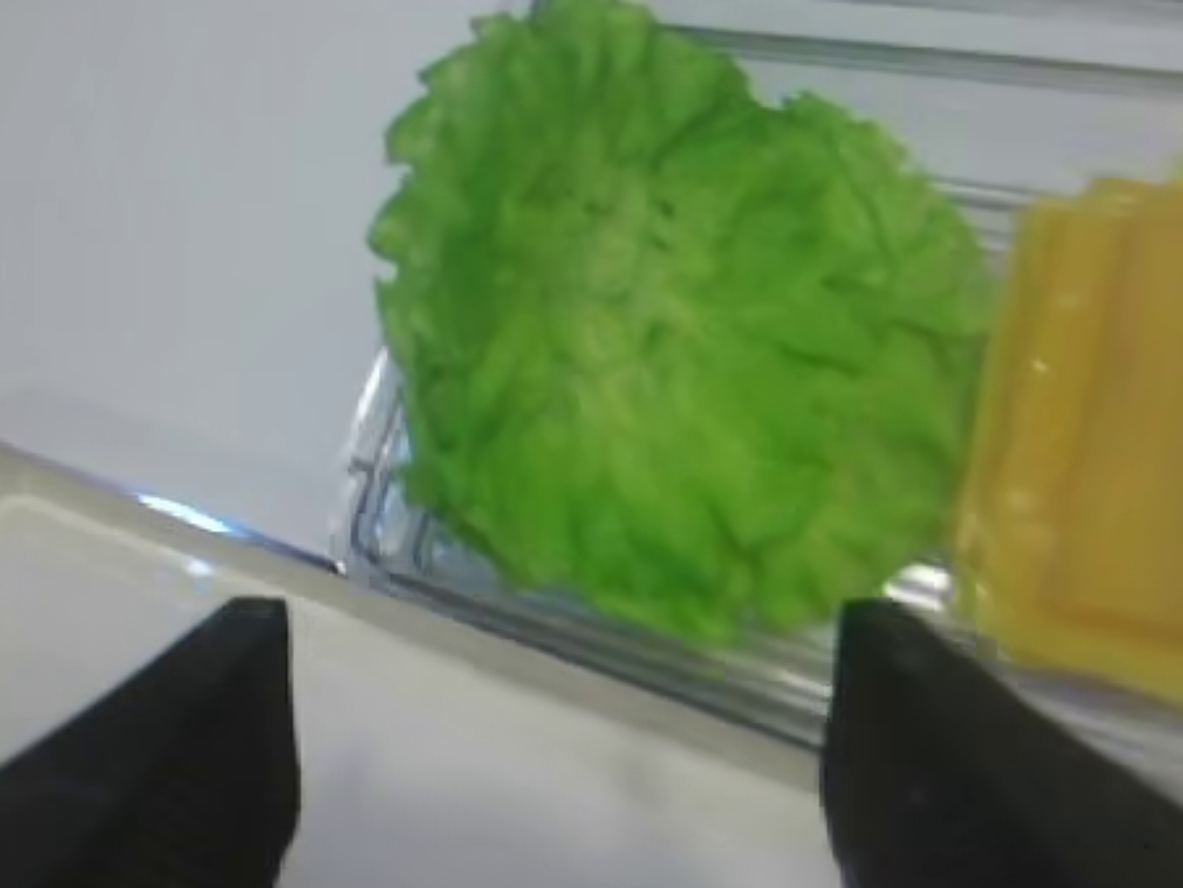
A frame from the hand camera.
[INFO] the lettuce at (681, 307) depth value: 26.3 cm
[INFO] width (the lettuce at (681, 307)): 11.9 cm
